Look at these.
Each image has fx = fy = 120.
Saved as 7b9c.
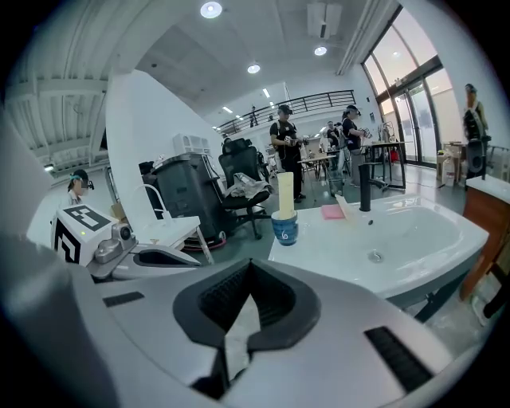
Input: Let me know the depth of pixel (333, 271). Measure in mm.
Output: About 207 millimetres.
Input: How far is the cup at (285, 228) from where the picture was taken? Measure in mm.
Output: About 304 millimetres.
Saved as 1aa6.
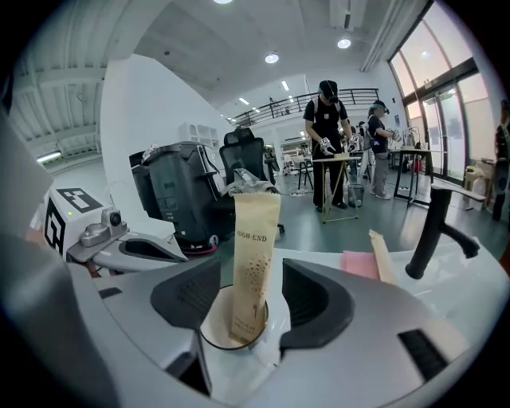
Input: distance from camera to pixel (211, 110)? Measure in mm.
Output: About 2822 millimetres.
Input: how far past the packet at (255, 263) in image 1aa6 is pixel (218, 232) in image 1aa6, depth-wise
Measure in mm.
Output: About 1065 millimetres.
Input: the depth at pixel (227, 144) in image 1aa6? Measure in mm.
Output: About 1281 millimetres.
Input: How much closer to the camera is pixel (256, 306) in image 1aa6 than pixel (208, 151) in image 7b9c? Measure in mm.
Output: 2882 millimetres.
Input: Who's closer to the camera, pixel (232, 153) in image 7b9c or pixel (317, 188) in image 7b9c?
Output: Pixel (232, 153) in image 7b9c.
